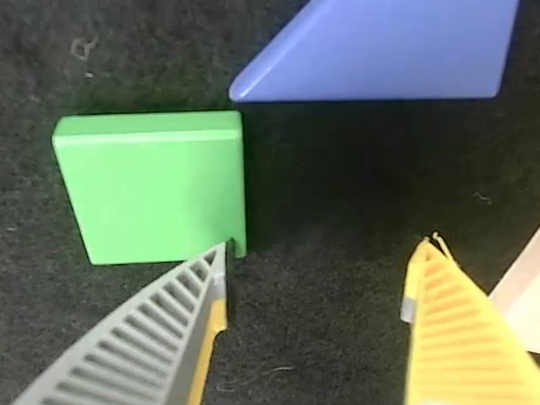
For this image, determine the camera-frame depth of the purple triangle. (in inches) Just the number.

3.5

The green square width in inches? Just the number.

1.4

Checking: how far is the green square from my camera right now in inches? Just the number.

4.2

